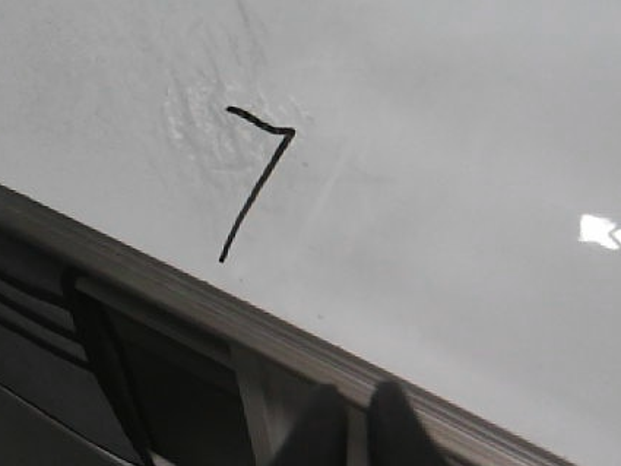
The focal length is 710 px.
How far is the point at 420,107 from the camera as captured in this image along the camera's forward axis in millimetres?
285

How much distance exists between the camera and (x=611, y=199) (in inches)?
9.94

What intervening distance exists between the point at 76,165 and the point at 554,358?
0.25 meters

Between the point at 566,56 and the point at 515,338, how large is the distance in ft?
0.35

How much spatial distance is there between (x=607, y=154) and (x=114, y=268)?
0.761 feet

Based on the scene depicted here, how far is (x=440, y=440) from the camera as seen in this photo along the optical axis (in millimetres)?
283

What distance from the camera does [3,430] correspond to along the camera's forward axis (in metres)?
1.27

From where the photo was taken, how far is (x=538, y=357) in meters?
0.27

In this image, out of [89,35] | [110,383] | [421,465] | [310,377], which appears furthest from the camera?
[110,383]

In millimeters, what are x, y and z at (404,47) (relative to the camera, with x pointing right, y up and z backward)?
(38, 75, -287)

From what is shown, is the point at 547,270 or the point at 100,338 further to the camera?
the point at 100,338

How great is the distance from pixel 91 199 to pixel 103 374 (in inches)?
10.33

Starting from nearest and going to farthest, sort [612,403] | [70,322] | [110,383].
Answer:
1. [612,403]
2. [70,322]
3. [110,383]

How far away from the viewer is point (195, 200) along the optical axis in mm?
338

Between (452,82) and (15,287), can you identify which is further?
(15,287)

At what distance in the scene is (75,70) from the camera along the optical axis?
367 mm

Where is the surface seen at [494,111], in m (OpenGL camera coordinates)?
(0.071, 0.047, -0.271)

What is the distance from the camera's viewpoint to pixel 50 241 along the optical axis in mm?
375

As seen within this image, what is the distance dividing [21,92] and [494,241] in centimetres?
25.8

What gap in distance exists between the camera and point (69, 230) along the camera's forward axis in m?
0.37

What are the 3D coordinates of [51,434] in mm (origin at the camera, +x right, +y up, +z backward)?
(-438, -343, -1257)

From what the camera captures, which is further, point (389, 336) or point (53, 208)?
point (53, 208)
